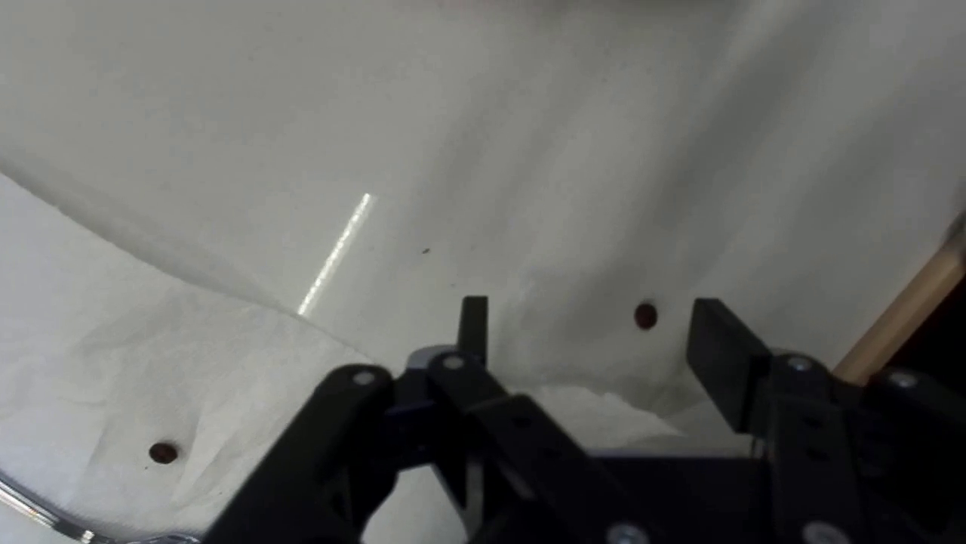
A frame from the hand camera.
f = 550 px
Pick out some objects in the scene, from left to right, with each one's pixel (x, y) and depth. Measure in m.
- white tissue paper: [136, 399]; 0.195 m
- wooden stick: [946, 269]; 0.203 m

